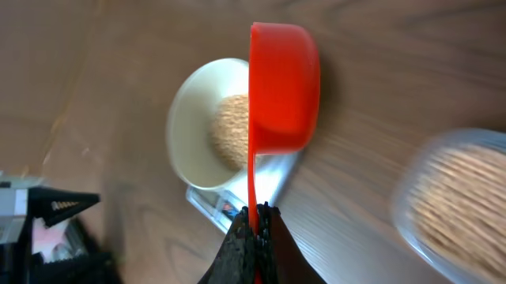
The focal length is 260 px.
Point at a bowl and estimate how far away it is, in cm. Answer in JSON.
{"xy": [217, 82], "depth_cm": 35.7}
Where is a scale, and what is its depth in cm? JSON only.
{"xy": [220, 203], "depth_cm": 40.1}
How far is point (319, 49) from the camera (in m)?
0.37
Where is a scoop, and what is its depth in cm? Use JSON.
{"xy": [283, 51], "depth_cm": 10.1}
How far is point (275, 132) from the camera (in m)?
0.10
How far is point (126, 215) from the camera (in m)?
0.57
